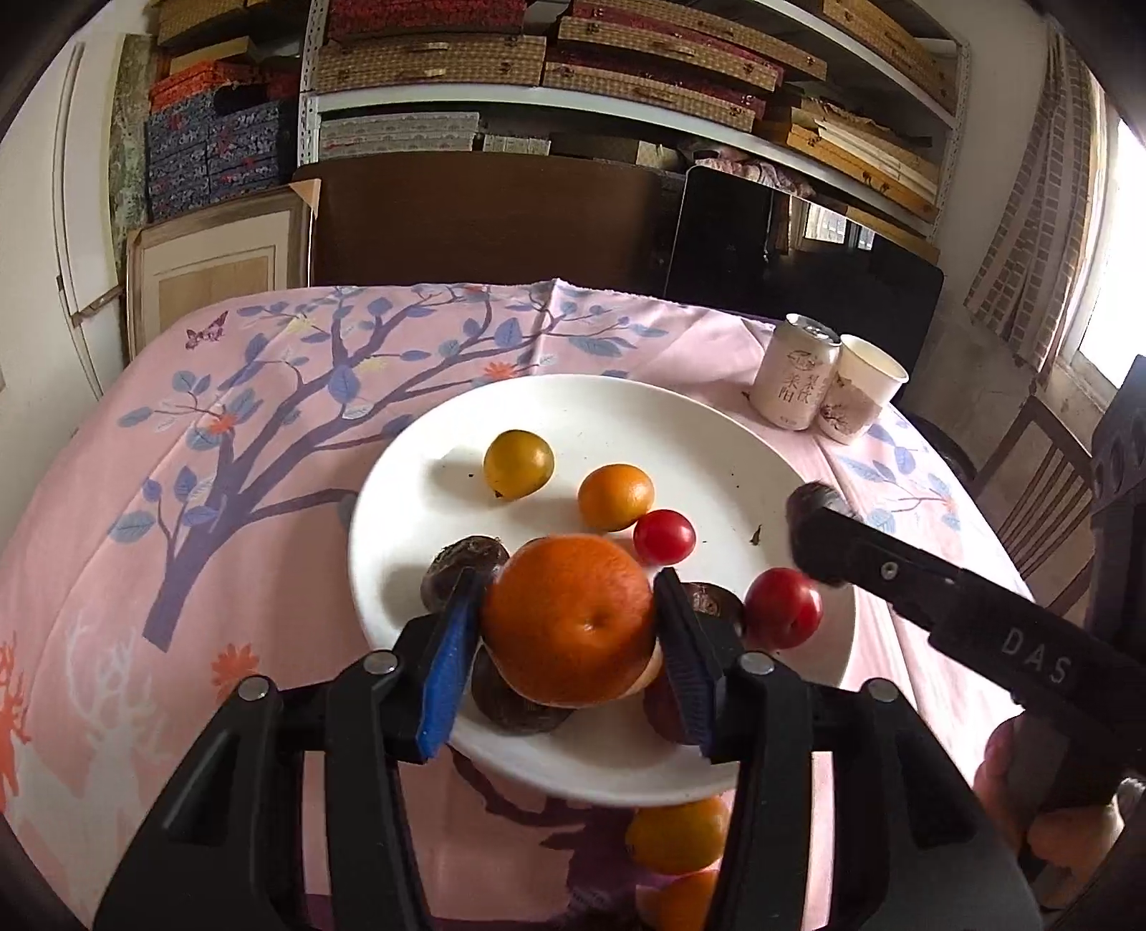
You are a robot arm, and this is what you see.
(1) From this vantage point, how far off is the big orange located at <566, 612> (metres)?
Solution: It's 0.095 m away.
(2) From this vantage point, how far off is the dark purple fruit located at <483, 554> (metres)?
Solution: It's 0.169 m away.
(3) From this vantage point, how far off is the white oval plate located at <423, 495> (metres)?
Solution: It's 0.223 m away.
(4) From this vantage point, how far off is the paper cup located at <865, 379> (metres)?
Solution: It's 0.301 m away.
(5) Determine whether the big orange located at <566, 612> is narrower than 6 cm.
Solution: yes
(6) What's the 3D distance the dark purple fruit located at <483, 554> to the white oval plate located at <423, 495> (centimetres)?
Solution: Somewhere around 7.1 cm.
